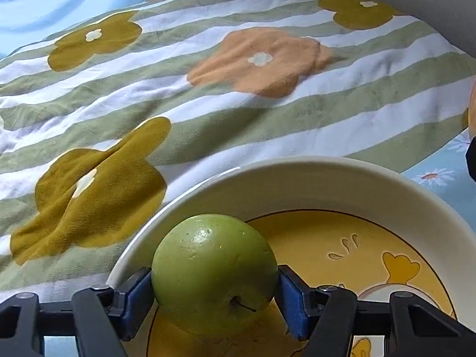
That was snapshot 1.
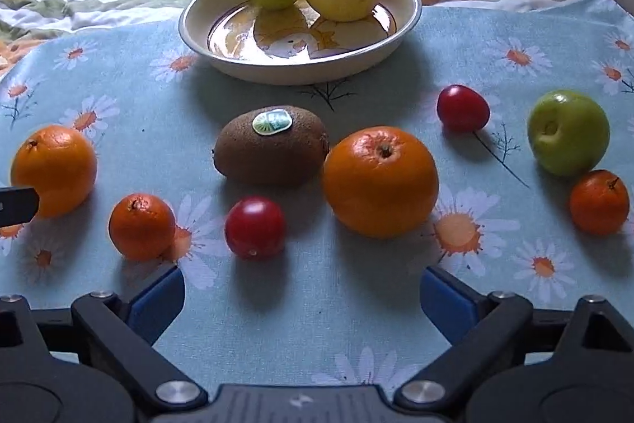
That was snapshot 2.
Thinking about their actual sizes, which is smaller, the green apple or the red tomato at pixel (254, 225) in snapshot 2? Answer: red tomato
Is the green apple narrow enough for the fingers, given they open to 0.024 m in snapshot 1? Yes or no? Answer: No
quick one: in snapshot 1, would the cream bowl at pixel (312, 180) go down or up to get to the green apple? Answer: down
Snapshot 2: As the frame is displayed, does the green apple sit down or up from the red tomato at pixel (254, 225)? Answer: up
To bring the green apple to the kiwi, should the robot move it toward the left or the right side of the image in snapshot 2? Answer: left
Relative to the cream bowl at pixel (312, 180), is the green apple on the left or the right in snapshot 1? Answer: left
